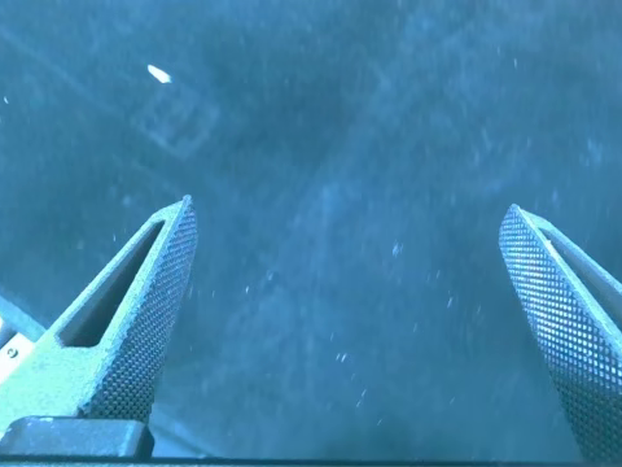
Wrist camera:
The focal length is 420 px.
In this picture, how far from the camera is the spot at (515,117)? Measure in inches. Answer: 11.7 in
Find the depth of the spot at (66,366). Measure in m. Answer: 0.077 m
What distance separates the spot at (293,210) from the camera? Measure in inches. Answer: 11.7 in
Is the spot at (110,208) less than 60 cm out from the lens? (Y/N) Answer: Y
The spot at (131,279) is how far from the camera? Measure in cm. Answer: 10.0 cm
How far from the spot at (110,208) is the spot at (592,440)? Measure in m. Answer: 0.301 m
